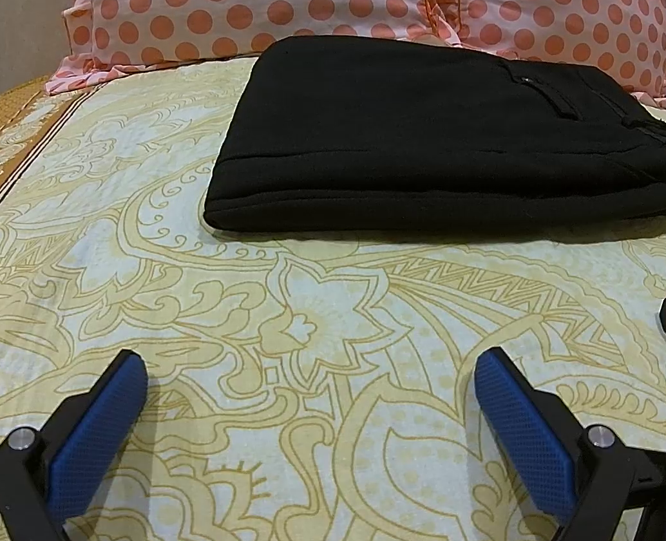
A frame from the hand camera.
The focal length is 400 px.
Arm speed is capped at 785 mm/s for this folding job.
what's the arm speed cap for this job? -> The arm speed is capped at 785 mm/s.
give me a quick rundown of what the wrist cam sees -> A folded black fabric item with zippers lies on a bed covered by a cream and yellow patterned sheet. Pink fabric with orange polka dots is behind it. Two gripper fingers with blue pads show at the bottom corners.
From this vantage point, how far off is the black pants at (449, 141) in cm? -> Depth: 18.8 cm.
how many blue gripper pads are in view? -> Two
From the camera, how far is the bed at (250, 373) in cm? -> I'd estimate 11.4 cm.
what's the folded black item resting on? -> It's resting on the patterned bedsheet.
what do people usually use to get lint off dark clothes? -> A lint roller
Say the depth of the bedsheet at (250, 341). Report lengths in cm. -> Approximately 12.2 cm.
